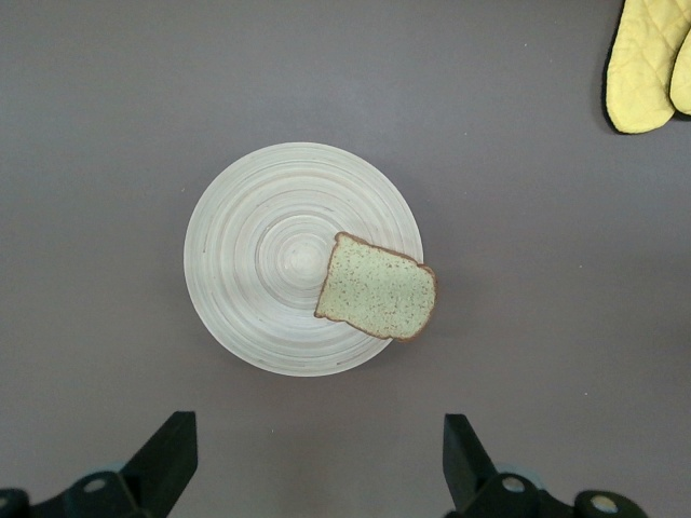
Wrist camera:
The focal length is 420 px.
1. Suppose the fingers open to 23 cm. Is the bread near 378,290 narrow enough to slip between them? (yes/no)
yes
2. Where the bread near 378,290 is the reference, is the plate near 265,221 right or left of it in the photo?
left
